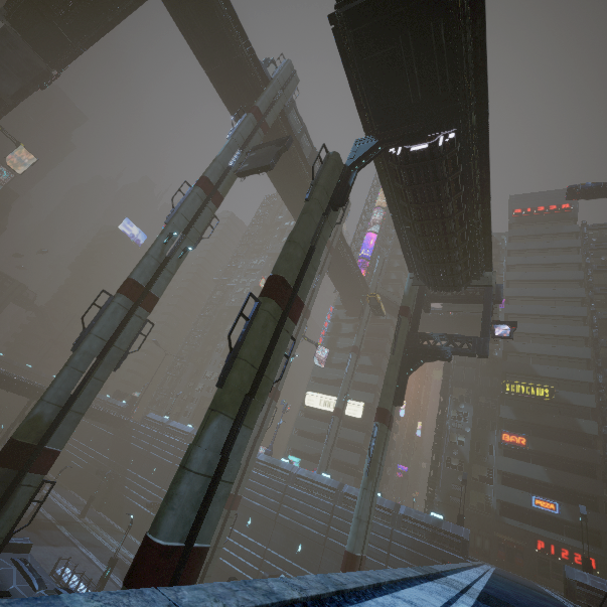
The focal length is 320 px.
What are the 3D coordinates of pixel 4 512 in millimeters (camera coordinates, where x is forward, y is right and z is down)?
(13888, -12903, 9036)

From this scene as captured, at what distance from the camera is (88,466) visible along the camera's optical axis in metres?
51.5

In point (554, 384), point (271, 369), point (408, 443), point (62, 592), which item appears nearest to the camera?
point (271, 369)

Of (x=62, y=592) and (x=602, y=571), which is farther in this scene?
(x=602, y=571)

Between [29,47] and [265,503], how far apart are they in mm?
56110

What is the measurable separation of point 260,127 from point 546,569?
50966mm

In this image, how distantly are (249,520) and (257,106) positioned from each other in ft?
136

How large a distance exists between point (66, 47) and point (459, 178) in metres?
40.6

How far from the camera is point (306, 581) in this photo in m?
2.68

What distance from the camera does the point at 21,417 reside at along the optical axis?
43048 millimetres

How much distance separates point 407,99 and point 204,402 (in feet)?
223

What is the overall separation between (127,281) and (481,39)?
2028 centimetres

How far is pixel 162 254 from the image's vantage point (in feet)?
64.9

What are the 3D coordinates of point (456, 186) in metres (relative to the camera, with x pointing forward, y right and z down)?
(17.21, 8.17, -6.23)

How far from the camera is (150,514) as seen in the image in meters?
41.6

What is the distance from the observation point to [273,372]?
1235 centimetres

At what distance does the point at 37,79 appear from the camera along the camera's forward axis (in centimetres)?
3641

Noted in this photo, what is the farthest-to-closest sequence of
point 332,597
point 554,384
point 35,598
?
point 554,384 → point 332,597 → point 35,598

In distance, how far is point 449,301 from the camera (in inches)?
1190

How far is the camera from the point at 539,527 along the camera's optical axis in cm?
3267

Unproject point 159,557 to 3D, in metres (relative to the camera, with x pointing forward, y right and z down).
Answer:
(8.44, -3.77, 6.65)

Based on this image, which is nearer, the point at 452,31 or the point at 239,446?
the point at 239,446

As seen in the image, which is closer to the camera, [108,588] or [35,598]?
[35,598]
